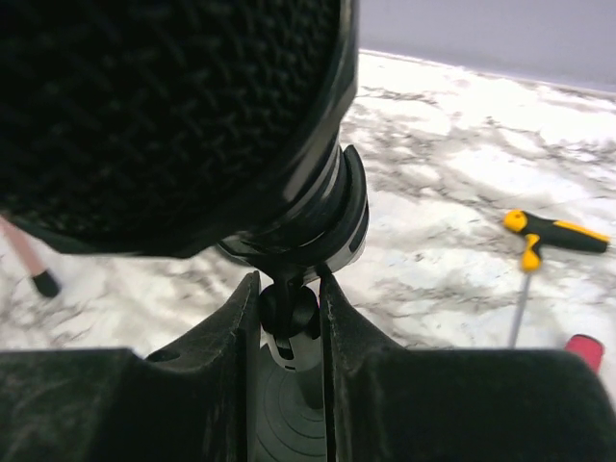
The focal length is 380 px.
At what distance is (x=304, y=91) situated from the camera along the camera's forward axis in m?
0.062

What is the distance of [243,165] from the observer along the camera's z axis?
0.203ft

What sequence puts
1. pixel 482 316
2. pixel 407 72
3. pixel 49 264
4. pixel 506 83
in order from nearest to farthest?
pixel 482 316
pixel 49 264
pixel 506 83
pixel 407 72

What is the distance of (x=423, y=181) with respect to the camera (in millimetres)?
381

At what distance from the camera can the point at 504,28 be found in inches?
17.39

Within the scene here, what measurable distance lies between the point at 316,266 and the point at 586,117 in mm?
425

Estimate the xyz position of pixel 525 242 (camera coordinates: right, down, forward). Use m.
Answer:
(0.184, 0.007, 0.321)

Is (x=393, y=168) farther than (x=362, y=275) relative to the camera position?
Yes

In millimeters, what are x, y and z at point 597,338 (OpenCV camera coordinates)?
(205, 75, 267)

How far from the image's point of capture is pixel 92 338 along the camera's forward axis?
33.3cm

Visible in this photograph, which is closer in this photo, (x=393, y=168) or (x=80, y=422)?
(x=80, y=422)

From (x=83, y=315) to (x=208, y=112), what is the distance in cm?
37.0

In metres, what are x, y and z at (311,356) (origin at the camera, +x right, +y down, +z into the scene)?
(0.000, 0.047, 0.146)

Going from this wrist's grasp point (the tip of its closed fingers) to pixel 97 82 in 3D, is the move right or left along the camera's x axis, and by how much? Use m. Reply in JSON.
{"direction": "left", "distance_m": 0.018}

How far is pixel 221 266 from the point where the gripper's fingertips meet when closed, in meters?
0.223

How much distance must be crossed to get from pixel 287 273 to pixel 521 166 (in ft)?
1.124

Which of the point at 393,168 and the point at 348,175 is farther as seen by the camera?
the point at 393,168

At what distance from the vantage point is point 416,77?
0.488 m

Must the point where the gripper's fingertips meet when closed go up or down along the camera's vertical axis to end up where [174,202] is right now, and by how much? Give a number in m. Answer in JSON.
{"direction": "up", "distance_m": 0.024}

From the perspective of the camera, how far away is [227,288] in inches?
13.48

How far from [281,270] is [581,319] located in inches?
10.59

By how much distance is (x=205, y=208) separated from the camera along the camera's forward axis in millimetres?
63

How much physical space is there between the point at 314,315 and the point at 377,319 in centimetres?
18.6

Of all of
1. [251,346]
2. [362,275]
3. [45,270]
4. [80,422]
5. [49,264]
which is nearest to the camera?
[80,422]

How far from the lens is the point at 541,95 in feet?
1.413

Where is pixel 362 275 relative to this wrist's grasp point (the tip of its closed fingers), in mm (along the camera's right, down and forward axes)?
(50, 17, 179)

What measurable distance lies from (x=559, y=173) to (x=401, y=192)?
0.495 ft
